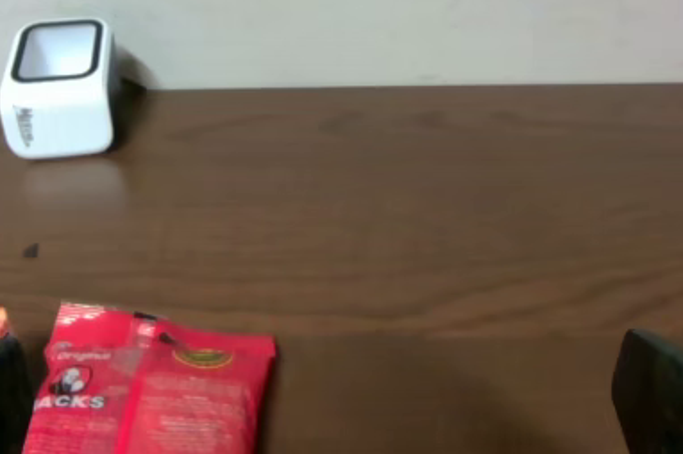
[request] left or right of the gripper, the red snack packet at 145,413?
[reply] Left.
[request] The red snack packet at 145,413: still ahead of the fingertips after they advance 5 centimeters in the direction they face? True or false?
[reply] True.
